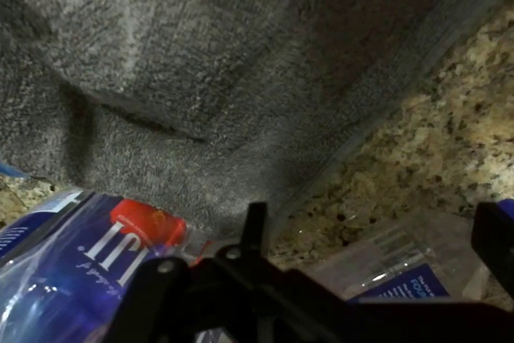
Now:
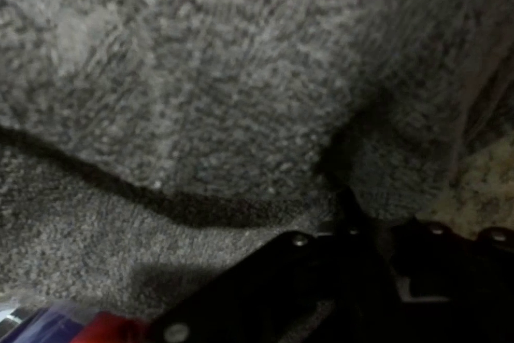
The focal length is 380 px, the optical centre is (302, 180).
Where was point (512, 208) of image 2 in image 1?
[411, 116]
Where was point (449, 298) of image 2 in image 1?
on the gripper
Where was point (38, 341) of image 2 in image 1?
[103, 199]
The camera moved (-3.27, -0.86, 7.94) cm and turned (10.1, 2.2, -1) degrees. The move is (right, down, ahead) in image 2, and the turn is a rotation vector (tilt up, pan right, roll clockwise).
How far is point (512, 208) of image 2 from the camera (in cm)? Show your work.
In image 1: (411, 116)
Lens distortion: small
Corrected for the turn = (411, 116) rotated by (-10.1, -2.2, 1) degrees = (394, 186)
Parallax in x = 394 - 512 = -118 px
Pixels from centre = 394 - 302 = 92 px
Depth = (focal length * move right - pixels from centre * move ahead) / parallax = (380 * (-3.27) - 92 * 7.94) / (-118) = (-1242.6 - 730.48) / (-118) = -1973.08 / (-118) = 16.7 cm
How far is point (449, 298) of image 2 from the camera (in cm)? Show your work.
In image 1: it moves with the camera, so can't triangulate
Estimated depth: about 9.8 cm
